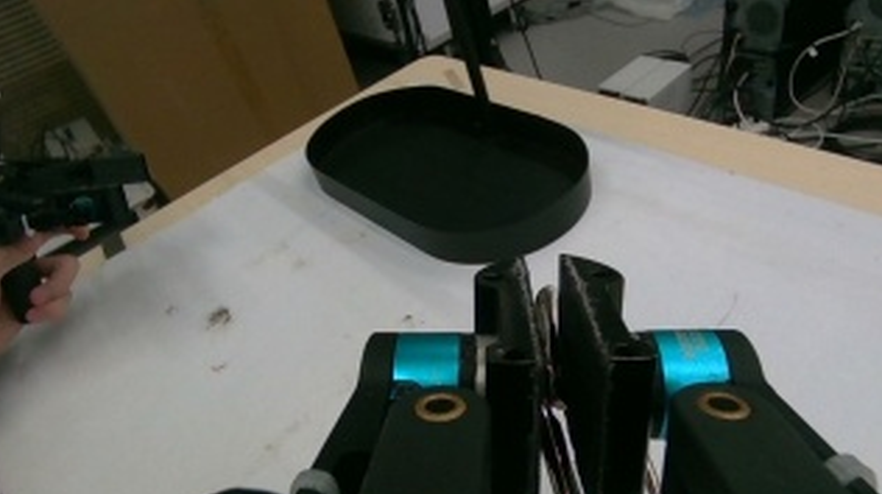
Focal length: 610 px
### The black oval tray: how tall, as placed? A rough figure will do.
As it sits, the black oval tray is 32 mm tall.

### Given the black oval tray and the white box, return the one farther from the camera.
Of the black oval tray and the white box, the one sitting further away is the white box.

